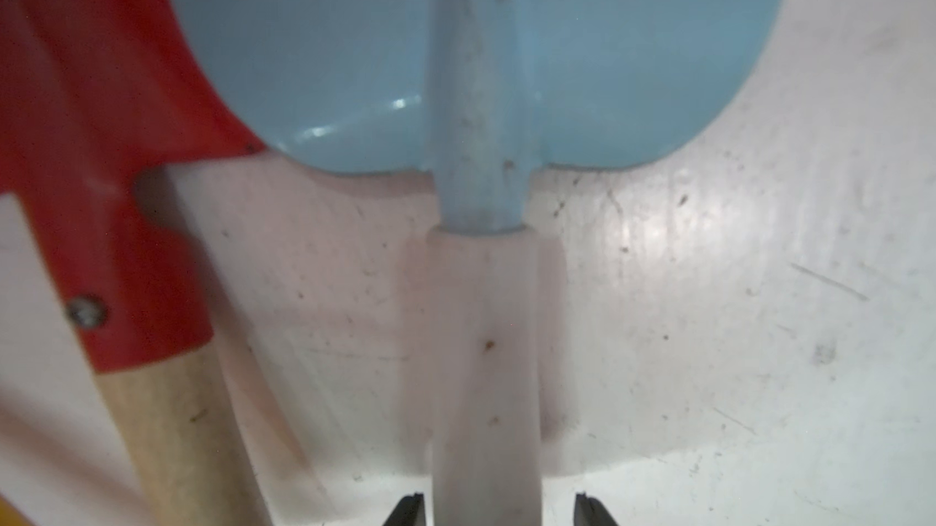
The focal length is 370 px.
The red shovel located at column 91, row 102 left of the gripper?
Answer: Yes
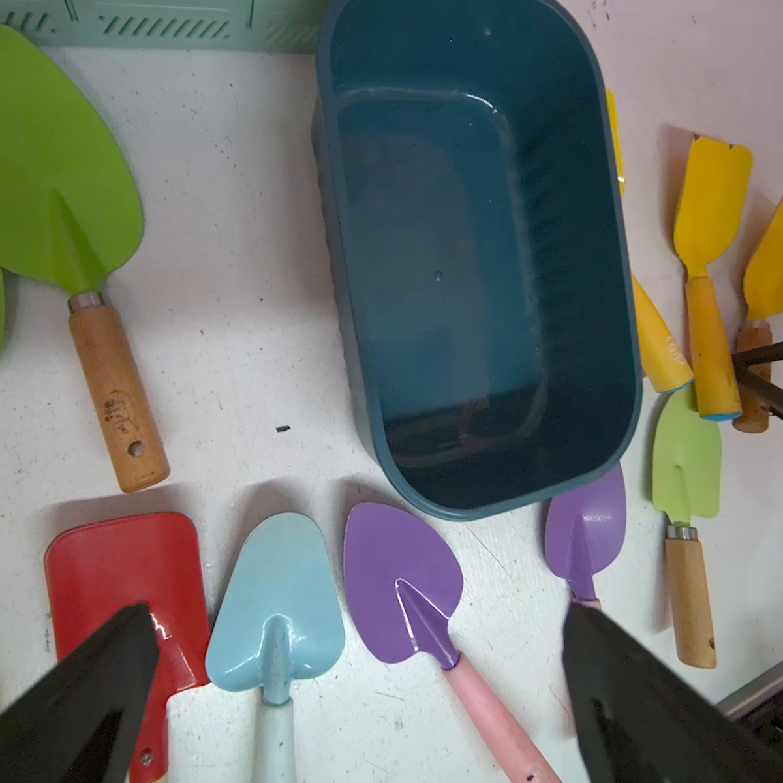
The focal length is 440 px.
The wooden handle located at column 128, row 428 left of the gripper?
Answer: Yes
